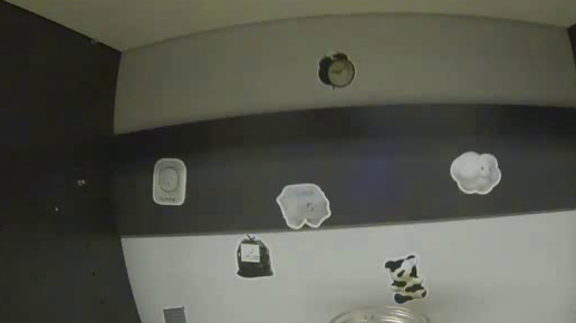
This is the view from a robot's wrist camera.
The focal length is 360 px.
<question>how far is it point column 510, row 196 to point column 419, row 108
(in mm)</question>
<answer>~122 millimetres</answer>
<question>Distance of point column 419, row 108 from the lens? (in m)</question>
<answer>~0.290 metres</answer>
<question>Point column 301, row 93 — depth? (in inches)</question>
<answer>~12.2 inches</answer>
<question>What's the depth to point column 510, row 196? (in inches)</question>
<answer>~10.6 inches</answer>
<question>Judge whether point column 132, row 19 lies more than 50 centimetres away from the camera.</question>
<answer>No</answer>
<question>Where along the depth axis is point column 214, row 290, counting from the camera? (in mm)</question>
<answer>~318 millimetres</answer>
